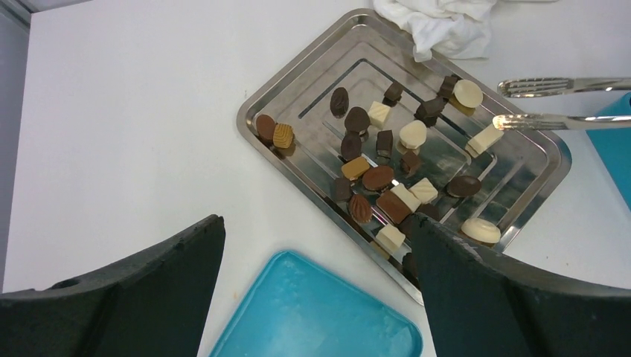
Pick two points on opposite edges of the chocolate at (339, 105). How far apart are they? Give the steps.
Actual size ≈ 3.9 cm
Edge pixels: (339, 87), (339, 117)
Size in pixels = 117 - 87 = 30 px
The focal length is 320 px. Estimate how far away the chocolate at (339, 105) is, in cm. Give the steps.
Distance = focal length × actual size / size in pixels = 320 × 3.9 / 30 = 41.6 cm
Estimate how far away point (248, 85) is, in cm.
44.3
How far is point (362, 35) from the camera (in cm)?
45.2
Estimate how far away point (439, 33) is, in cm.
39.1
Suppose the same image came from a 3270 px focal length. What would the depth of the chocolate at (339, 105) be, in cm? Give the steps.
Distance = focal length × actual size / size in pixels = 3270 × 3.9 / 30 = 425.1 cm
